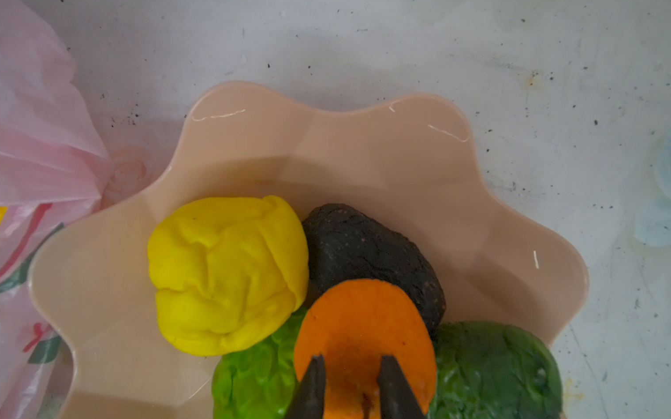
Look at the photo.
**Need depth of the bowl at x=372, y=163 from the camera. [centimetres] Just the number.**
16.1

**Between pixel x=631, y=407 and pixel x=239, y=256, what's closest to the camera?**
pixel x=239, y=256

**At what distance from the camera does the orange at x=363, y=317 appear, in centimetres? Just the number.**
10.6

**how far away is pixel x=631, y=407 from the orange at x=363, y=317
[centimetres] Just the number.**
25.0

**Say the depth of pixel x=130, y=251. [centimetres] Just the number.**
14.6

